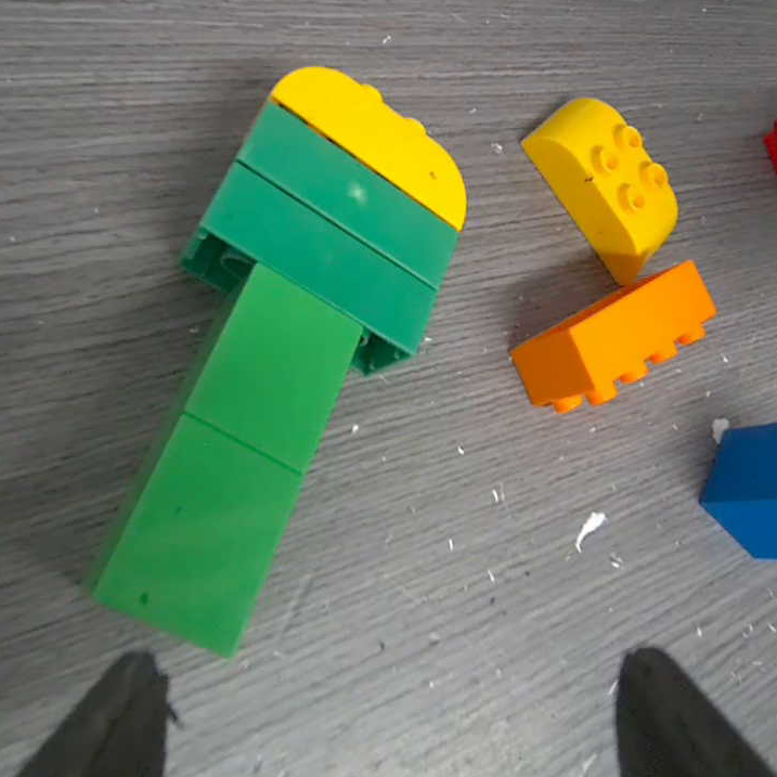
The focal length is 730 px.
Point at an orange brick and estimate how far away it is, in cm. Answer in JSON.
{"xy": [601, 348], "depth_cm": 21.7}
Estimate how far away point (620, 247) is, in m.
0.261
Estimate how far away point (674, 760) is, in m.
0.079
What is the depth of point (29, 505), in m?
0.169
